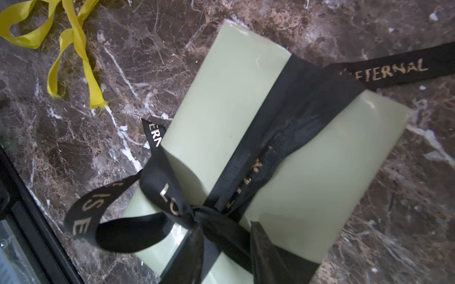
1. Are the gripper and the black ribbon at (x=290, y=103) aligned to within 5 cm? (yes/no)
No.
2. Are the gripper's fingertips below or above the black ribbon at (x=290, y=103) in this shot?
Below.
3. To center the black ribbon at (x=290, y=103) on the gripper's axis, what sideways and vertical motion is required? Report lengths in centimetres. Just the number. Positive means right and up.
(3.8, 6.3)
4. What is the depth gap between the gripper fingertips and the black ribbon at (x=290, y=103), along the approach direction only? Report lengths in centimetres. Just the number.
3.4
